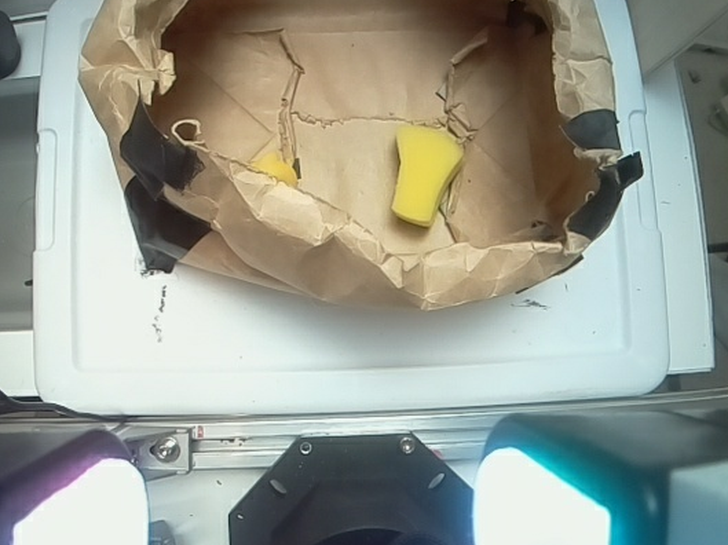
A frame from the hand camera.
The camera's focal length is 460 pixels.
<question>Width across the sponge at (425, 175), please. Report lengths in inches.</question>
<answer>~1.3 inches</answer>
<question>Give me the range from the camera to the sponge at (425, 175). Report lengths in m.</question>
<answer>~0.269 meters</answer>
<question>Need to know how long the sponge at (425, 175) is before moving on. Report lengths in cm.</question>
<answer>~5.9 centimeters</answer>
